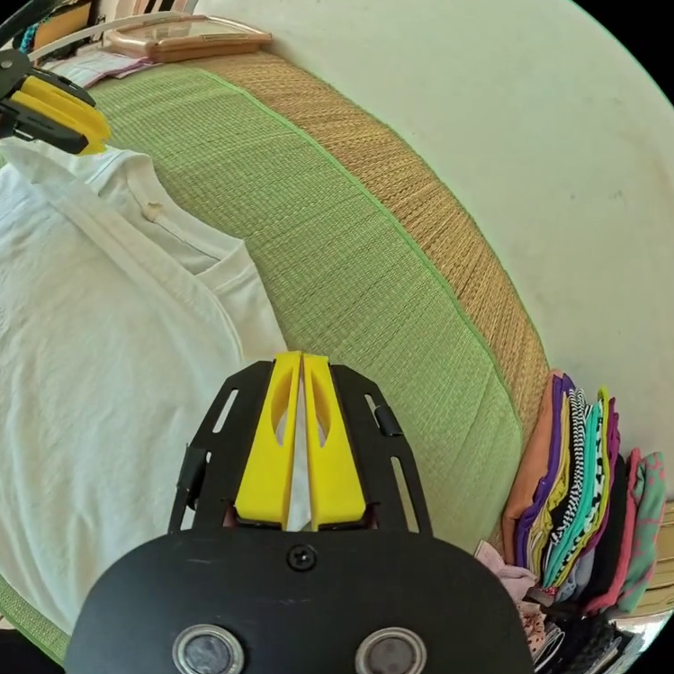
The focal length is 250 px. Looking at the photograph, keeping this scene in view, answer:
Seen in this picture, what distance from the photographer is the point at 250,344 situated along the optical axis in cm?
19.7

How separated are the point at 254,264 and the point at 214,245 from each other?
4.1 centimetres

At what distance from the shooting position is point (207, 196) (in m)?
0.221

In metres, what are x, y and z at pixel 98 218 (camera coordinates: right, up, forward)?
(-0.226, 0.127, 0.160)

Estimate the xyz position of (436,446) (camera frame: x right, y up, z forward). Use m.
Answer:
(0.123, -0.126, 0.272)

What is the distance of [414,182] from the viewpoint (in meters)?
0.414

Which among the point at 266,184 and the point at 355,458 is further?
the point at 266,184

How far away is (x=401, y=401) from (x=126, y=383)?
0.259 meters

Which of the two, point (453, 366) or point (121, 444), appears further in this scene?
point (453, 366)

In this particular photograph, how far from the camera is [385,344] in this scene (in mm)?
273

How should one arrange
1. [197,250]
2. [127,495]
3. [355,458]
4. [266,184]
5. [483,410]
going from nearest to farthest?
[355,458]
[127,495]
[197,250]
[266,184]
[483,410]

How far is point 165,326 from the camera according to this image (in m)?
0.167

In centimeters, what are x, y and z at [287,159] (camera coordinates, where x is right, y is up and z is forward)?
(-5.7, 23.7, 28.6)

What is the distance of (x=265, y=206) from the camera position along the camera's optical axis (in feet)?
0.816

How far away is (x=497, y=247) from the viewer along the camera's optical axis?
0.499 metres

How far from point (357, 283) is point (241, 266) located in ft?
0.418

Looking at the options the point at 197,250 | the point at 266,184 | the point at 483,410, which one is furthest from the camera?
the point at 483,410

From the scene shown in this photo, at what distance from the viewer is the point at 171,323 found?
0.170 m

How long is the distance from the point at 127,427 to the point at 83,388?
48 millimetres

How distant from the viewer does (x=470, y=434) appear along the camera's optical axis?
307mm

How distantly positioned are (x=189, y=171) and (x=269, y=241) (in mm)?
132

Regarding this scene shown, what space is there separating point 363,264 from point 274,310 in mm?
129

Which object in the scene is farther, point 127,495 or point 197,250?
point 197,250
